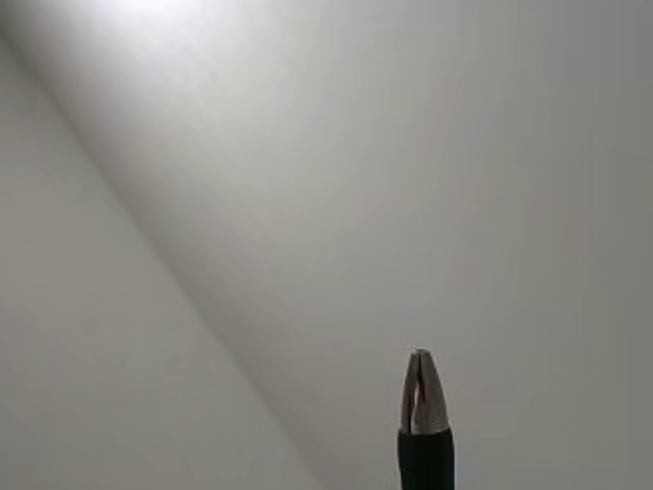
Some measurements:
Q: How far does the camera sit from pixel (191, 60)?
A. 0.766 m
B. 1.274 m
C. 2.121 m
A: A
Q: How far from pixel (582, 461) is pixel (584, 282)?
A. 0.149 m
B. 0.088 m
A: A
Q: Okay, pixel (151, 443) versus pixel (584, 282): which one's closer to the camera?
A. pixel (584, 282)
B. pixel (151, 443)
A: A
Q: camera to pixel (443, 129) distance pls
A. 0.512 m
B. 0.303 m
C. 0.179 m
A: A
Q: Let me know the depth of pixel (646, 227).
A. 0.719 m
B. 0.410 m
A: B
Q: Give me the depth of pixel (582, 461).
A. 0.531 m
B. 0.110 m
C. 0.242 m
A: A
